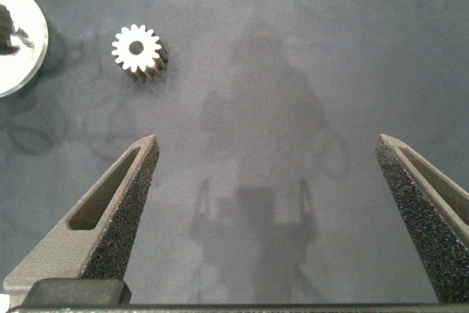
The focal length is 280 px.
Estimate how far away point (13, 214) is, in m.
0.299
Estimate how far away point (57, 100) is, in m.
0.309
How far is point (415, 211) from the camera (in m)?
0.095
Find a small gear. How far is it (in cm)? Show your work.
Location: (139, 52)
Opposite edges: (124, 69), (157, 36)
Size in pixels = √((157 - 124)² + (69 - 36)²) = 47 px
Real size ≈ 4.7 cm
Distance = focal length · real size / size in pixels = 280 · 4.7 / 47 = 28.0 cm
